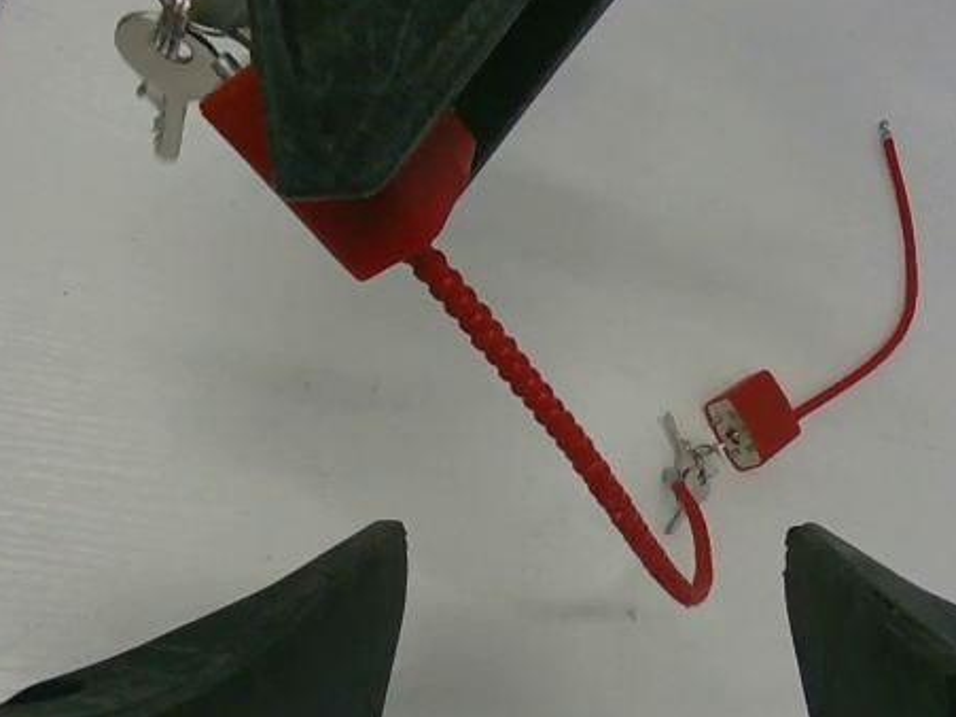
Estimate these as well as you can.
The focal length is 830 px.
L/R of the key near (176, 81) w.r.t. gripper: left
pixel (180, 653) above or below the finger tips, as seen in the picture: below
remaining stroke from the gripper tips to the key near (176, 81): 2.6 cm
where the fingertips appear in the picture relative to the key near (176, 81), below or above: below
